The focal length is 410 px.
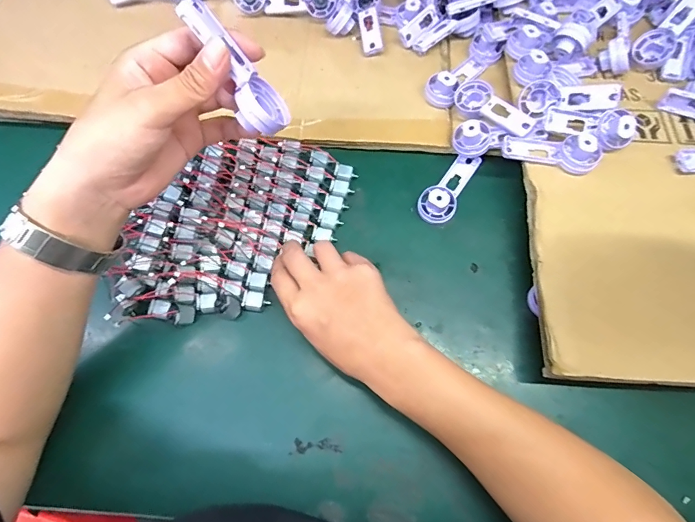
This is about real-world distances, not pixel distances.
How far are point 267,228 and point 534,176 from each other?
0.279m

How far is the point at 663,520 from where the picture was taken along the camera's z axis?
270 mm

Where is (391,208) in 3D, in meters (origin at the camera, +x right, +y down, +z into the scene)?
(0.048, -0.058, 0.450)

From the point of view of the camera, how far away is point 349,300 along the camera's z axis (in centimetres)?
32.9

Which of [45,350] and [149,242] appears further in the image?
[149,242]

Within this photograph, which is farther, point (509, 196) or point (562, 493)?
point (509, 196)

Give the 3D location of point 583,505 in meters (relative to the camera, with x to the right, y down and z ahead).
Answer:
(0.166, 0.172, 0.286)

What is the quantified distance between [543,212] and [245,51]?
306 mm

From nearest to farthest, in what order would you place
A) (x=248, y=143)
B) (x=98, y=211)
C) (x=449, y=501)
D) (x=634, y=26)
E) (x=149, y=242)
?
1. (x=98, y=211)
2. (x=449, y=501)
3. (x=149, y=242)
4. (x=248, y=143)
5. (x=634, y=26)

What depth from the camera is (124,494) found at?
35.3 centimetres

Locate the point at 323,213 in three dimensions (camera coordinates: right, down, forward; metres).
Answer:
(-0.026, -0.051, 0.434)

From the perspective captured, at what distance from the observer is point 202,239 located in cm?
41.2

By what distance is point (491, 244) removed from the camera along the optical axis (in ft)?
1.420

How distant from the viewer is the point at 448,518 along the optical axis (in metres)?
0.348

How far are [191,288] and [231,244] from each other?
5.8cm

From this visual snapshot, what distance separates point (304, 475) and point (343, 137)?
13.83 inches

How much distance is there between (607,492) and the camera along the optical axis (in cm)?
28.7

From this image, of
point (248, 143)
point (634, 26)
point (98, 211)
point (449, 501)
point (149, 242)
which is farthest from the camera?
point (634, 26)

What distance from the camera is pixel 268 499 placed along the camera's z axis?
35.7 cm

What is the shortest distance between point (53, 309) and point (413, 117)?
0.399 metres

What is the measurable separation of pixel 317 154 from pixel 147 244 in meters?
0.202

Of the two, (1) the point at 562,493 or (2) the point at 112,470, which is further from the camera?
(2) the point at 112,470

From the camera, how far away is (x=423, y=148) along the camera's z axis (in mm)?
468
